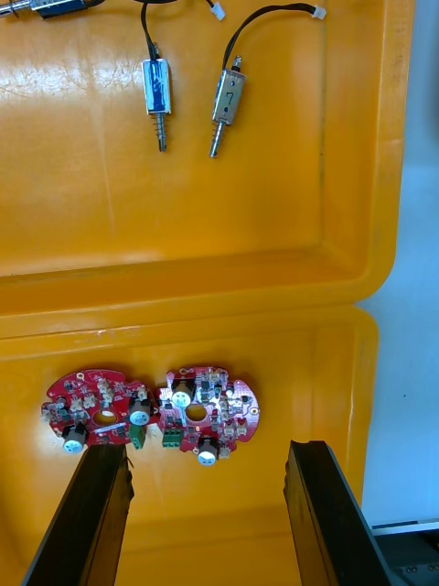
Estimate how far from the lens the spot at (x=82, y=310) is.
212 millimetres.
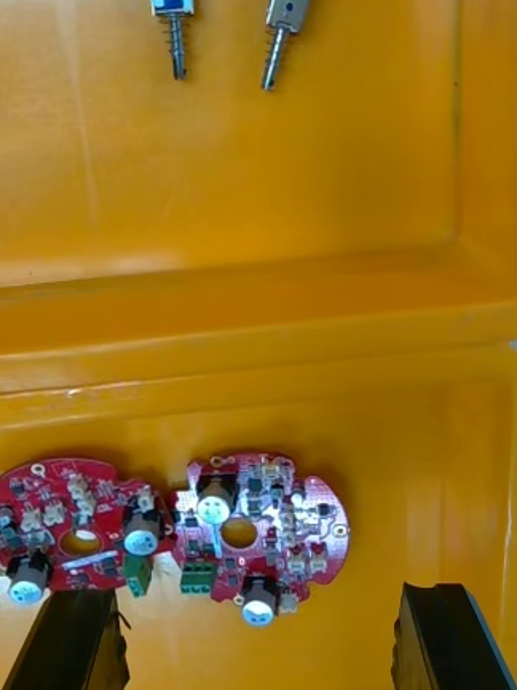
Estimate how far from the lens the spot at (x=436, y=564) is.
339 millimetres.
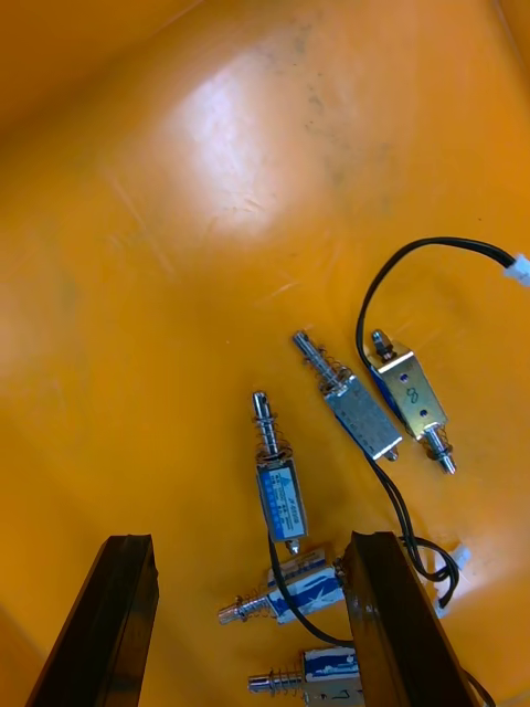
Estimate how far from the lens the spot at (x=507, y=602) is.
180 millimetres.
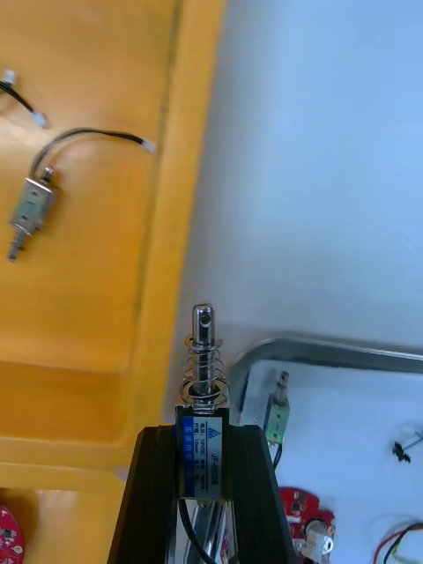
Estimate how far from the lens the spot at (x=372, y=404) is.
266 millimetres.
